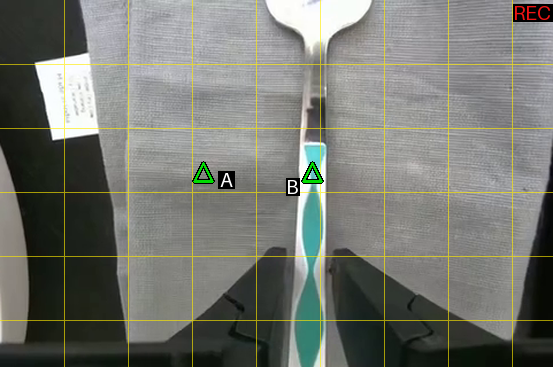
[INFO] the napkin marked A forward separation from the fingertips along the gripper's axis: 1 cm.
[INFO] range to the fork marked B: 10 cm.
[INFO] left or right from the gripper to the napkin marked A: Left.
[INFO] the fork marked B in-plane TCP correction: 0 cm left, then 3 cm up.
